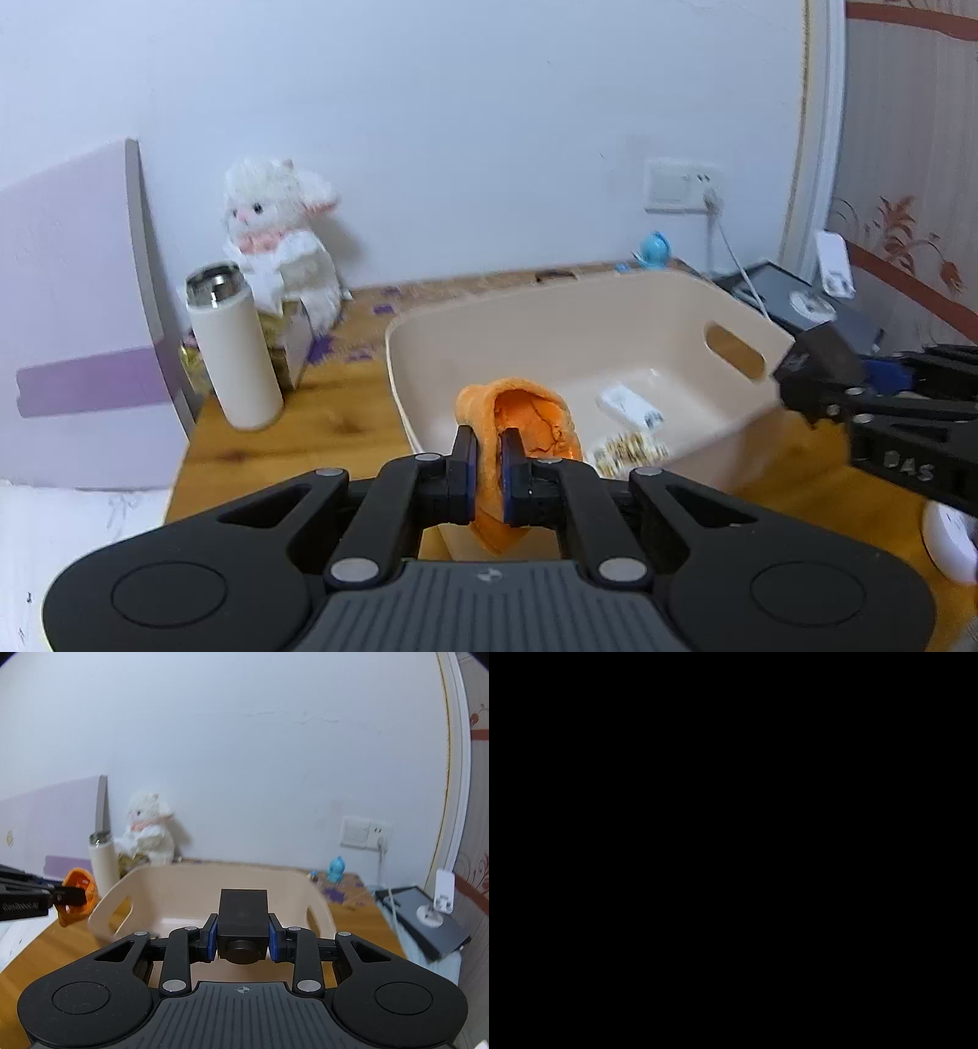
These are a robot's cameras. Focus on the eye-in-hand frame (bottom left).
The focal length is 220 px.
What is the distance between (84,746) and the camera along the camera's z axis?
61.4 centimetres

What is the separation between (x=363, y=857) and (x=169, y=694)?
80.2 centimetres

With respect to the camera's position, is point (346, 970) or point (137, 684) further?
point (137, 684)

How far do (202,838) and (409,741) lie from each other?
74.2 cm

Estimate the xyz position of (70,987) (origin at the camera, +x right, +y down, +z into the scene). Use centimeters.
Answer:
(-5.1, 3.5, 4.5)

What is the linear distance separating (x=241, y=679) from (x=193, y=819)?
467mm

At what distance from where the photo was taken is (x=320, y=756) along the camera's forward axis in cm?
56.6

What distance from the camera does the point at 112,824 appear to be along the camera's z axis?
729 millimetres

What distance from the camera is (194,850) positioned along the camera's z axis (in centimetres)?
72.9

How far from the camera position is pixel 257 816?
2.170ft

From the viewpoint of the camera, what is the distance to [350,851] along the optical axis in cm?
66.3

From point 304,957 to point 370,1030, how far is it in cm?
3.8

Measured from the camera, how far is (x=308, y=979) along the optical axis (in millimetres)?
61

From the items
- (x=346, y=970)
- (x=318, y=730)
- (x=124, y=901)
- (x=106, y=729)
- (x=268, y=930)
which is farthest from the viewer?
(x=106, y=729)

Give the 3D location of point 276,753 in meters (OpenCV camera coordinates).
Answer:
(0.094, -0.316, 0.580)

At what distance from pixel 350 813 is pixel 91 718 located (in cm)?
96.3

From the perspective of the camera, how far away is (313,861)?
2.273ft

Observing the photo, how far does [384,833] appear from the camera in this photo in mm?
619

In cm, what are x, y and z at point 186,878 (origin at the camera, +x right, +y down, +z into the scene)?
(-10.1, 2.1, 39.6)

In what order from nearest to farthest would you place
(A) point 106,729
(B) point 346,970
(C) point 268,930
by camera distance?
(B) point 346,970
(C) point 268,930
(A) point 106,729

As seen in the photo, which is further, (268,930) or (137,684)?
(137,684)

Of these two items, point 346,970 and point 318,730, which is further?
point 318,730

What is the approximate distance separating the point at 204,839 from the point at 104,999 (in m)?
0.683
